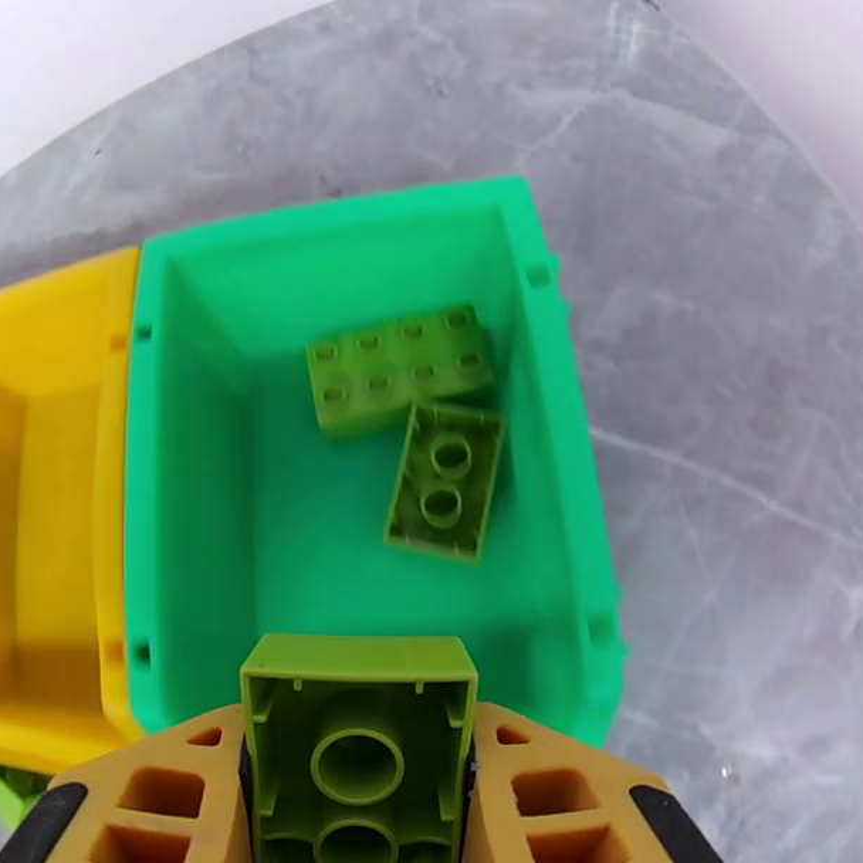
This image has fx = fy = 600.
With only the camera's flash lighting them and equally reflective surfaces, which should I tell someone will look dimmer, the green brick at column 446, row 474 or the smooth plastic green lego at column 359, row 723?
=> the green brick
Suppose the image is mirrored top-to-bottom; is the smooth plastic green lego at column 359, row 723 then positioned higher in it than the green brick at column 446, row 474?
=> yes
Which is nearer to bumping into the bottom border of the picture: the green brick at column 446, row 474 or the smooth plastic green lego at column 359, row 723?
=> the smooth plastic green lego
